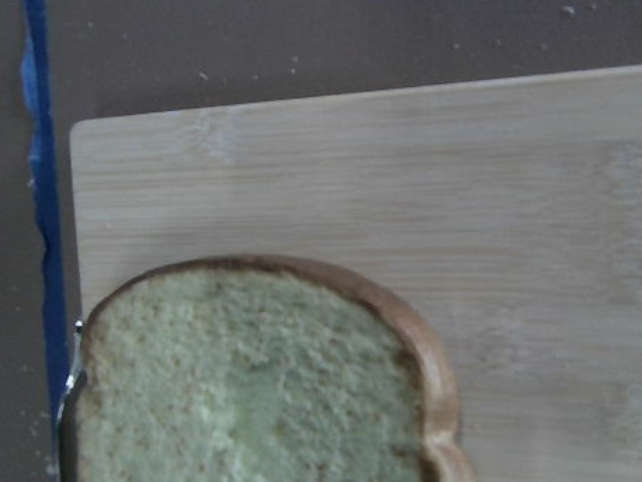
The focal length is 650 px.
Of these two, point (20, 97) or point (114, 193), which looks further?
point (20, 97)

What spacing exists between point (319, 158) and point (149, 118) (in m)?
0.056

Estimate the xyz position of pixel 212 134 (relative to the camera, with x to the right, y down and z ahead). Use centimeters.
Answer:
(-3.1, -3.1, 19.1)

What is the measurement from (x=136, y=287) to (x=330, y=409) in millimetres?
57

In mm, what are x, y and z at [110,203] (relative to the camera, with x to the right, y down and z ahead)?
(-65, -12, 206)

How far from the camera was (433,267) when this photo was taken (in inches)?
6.69

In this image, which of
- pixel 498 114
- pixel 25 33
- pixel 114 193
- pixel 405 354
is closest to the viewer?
pixel 405 354

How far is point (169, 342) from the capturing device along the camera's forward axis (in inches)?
6.35

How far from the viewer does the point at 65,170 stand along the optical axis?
0.757ft

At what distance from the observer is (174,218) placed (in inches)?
7.80

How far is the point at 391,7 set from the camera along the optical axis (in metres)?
0.183

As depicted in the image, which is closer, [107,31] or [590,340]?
[590,340]

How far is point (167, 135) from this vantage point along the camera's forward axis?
0.197 m

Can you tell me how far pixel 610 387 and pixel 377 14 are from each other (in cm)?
11.9

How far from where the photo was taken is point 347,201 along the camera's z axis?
0.178 meters

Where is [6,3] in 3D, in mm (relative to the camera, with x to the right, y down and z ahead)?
(-110, -83, 235)

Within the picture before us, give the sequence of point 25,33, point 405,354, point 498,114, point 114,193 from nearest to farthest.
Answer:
1. point 405,354
2. point 498,114
3. point 114,193
4. point 25,33

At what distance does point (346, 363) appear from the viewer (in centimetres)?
14.5

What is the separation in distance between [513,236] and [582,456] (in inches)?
2.27

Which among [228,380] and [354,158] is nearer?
[228,380]

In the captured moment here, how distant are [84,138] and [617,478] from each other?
18.0 cm

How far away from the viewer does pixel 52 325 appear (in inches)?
9.40

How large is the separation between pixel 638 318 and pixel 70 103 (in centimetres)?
19.0
